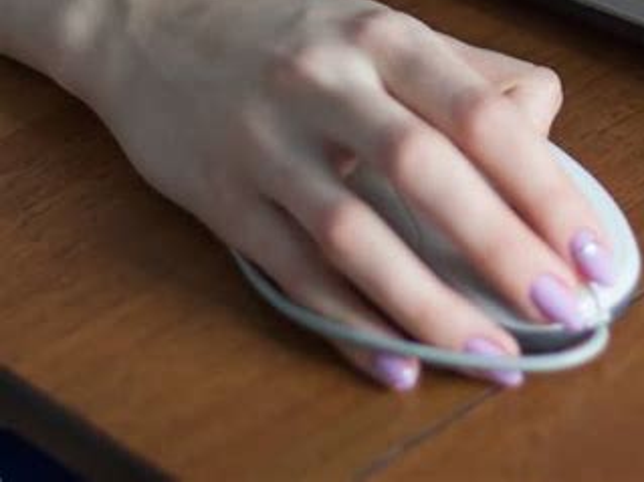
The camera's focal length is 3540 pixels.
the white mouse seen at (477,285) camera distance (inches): 34.4
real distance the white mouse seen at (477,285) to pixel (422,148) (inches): 1.5
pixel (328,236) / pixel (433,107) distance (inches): 1.7
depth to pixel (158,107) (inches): 36.8
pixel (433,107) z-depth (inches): 34.9
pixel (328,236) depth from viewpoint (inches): 34.3
